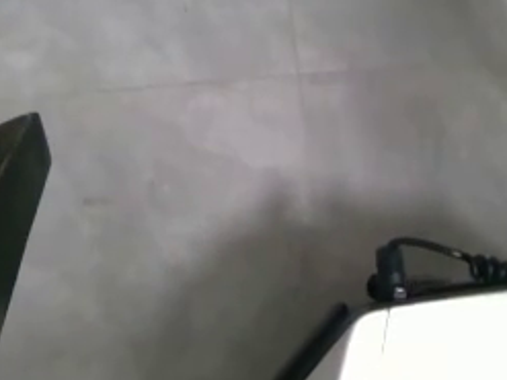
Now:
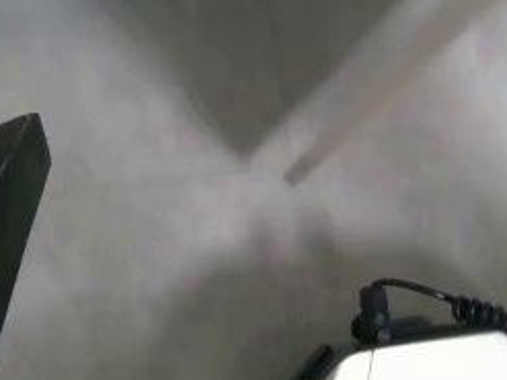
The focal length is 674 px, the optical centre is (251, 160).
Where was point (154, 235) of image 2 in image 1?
[164, 135]
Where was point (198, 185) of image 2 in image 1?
[206, 87]
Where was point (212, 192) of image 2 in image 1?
[220, 93]
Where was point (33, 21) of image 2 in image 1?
out of view
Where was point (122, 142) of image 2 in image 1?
[129, 45]
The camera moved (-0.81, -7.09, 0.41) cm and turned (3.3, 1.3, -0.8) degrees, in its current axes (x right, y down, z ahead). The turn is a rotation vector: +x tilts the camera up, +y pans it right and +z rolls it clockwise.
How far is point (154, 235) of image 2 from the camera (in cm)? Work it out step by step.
In image 1: (164, 135)
Lens distortion: small
Without the rotation = (164, 135) rotated by (-3.3, -1.3, 0.8) degrees = (149, 172)
Disparity in y = 172 - 235 = -63 px
Pixels from centre = 172 - 160 = 12 px
Depth = (focal length * move down - pixels from centre * move ahead) / disparity = (674 * (-7.09) - 12 * 0.41) / (-63) = (-4778.66 - 4.92) / (-63) = -4783.58 / (-63) = 75.9 cm
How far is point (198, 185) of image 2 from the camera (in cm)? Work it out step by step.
In image 1: (206, 87)
Lens distortion: small
Without the rotation = (206, 87) rotated by (-3.3, -1.3, 0.8) degrees = (192, 125)
Disparity in y = 125 - 185 = -60 px
Pixels from centre = 125 - 160 = -35 px
Depth = (focal length * move down - pixels from centre * move ahead) / disparity = (674 * (-7.09) - (-35) * 0.41) / (-60) = (-4778.66 - (-14.35)) / (-60) = -4764.31 / (-60) = 79.4 cm
